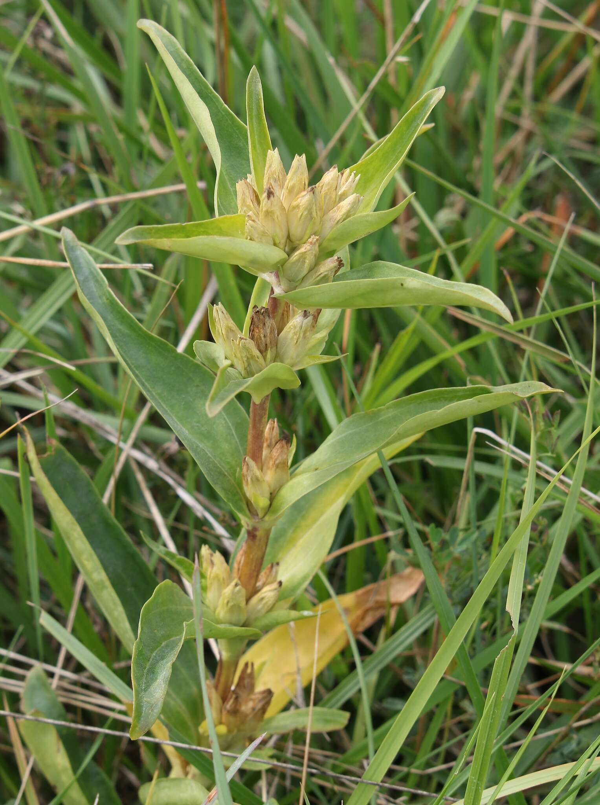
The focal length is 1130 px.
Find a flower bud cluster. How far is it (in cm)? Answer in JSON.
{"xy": [298, 215], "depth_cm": 31.5}
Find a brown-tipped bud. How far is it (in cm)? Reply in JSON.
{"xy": [273, 216], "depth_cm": 31.5}
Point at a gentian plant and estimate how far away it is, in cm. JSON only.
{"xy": [243, 426], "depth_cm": 36.6}
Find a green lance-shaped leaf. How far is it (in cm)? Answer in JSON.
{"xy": [166, 379], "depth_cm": 35.5}
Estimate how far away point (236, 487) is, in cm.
35.1
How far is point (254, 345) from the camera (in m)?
0.326
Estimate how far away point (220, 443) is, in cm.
35.8
